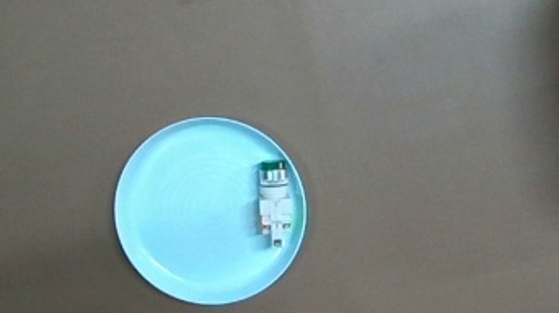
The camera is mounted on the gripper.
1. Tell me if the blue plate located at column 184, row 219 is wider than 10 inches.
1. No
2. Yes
1.
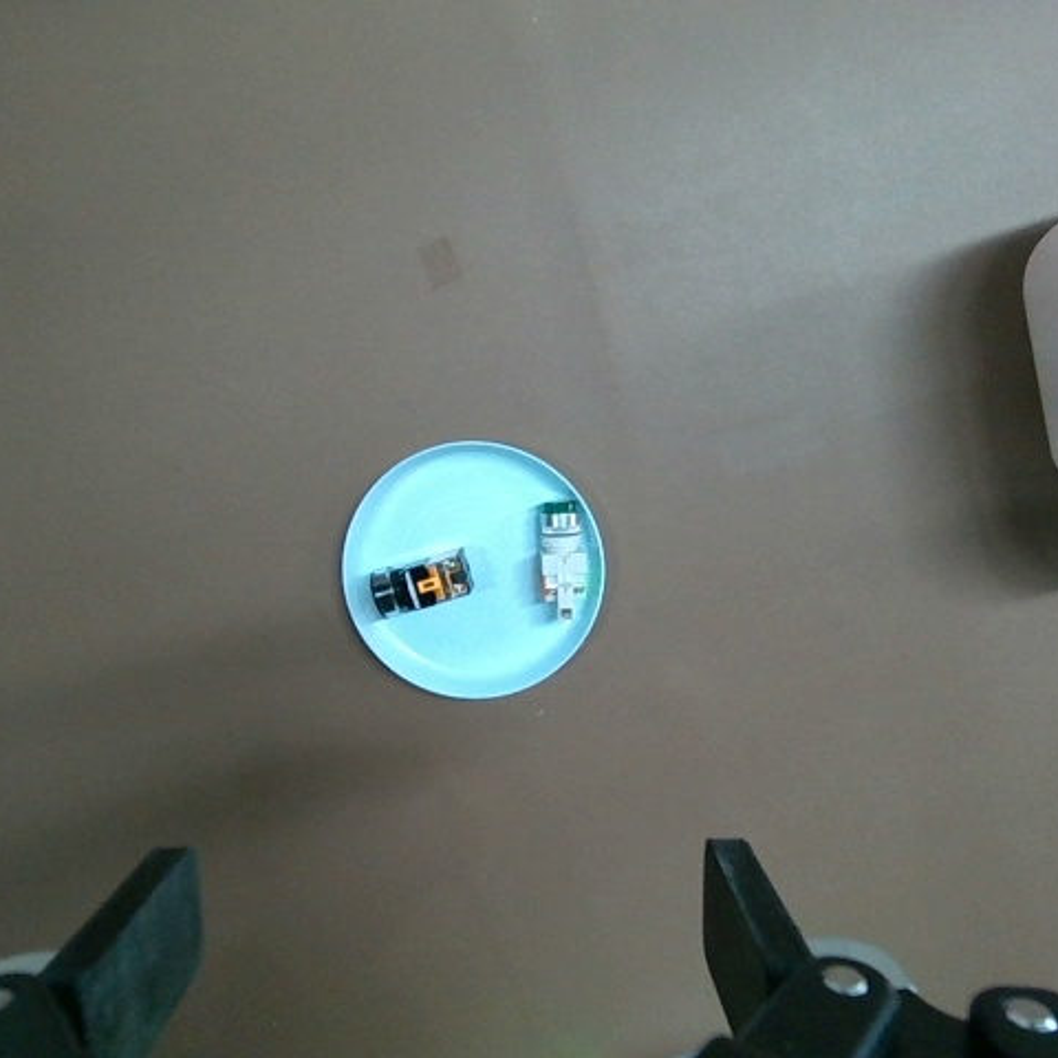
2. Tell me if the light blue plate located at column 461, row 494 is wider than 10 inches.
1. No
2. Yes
1.
